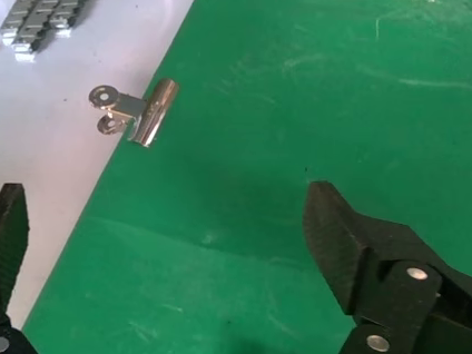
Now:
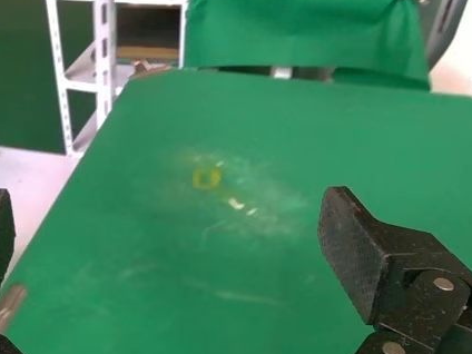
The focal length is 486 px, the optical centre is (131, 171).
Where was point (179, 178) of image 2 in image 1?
out of view
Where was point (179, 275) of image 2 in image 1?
[352, 64]
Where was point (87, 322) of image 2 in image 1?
[252, 110]
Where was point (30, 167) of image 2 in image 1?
out of view
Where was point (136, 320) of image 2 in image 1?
[308, 107]
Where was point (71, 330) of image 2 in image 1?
[236, 118]
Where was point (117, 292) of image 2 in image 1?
[281, 82]
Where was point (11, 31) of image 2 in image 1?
out of view
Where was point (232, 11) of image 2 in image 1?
out of view
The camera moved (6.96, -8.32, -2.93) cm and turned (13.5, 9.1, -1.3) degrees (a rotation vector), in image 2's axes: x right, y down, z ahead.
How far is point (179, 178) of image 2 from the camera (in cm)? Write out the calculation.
Match in image 1: out of view, so can't triangulate
Estimated depth ≈ 56.2 cm
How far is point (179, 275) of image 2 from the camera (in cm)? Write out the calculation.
Match in image 1: (352, 64)
Lens distortion: small
Without the rotation = (352, 64) rotated by (-13.5, -9.1, 1.3) degrees = (262, 187)
Disparity in y = 187 − 275 = -88 px
Pixels from centre = 187 − 171 = 16 px
Depth = (focal length × move down − pixels from centre × move ahead) ÷ disparity = (486 × (-8.32) − 16 × (-2.93)) ÷ (-88) = (-4043.52 − (-46.88)) ÷ (-88) = -3996.64 ÷ (-88) = 45.4 cm
